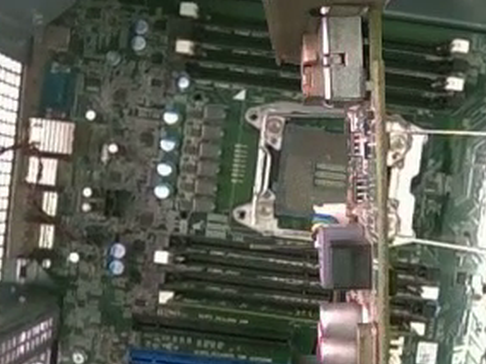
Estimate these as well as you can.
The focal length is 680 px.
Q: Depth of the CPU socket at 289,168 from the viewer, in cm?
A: Close to 37.8 cm.
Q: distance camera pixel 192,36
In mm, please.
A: The camera is 379 mm from pixel 192,36.
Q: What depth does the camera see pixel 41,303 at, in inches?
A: Pixel 41,303 sits about 14.6 in away.
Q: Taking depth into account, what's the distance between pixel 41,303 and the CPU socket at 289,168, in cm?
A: Roughly 15.4 cm.
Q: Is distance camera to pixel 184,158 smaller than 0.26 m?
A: no
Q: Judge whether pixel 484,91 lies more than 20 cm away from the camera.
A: yes
